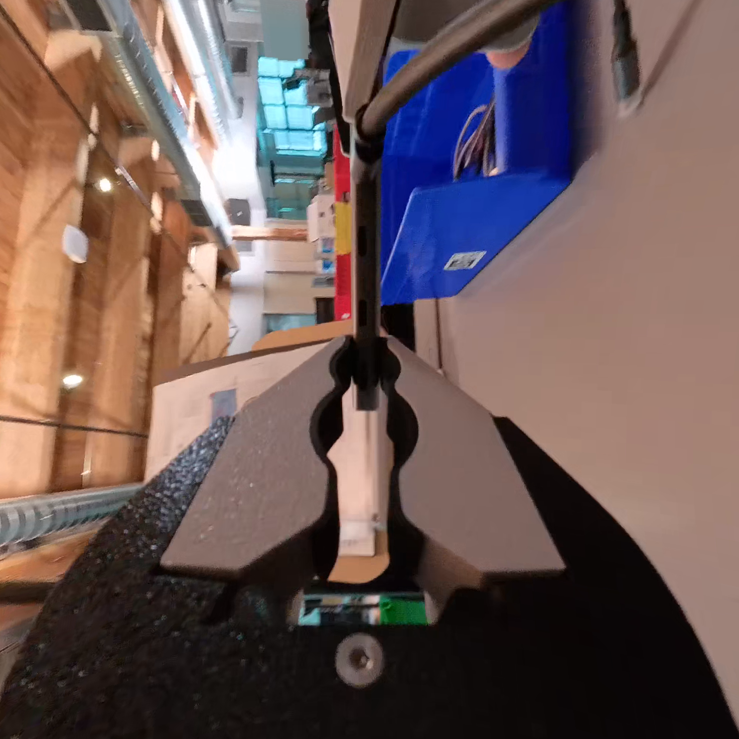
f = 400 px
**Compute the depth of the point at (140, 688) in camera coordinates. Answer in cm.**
~4.6 centimeters

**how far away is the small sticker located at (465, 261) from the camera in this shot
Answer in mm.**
~387 millimeters

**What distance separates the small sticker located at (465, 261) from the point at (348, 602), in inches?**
~20.4 inches

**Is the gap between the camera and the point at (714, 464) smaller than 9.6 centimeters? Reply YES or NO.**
NO

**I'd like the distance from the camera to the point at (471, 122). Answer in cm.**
~45.5 centimeters

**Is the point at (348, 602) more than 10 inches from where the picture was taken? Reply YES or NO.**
YES

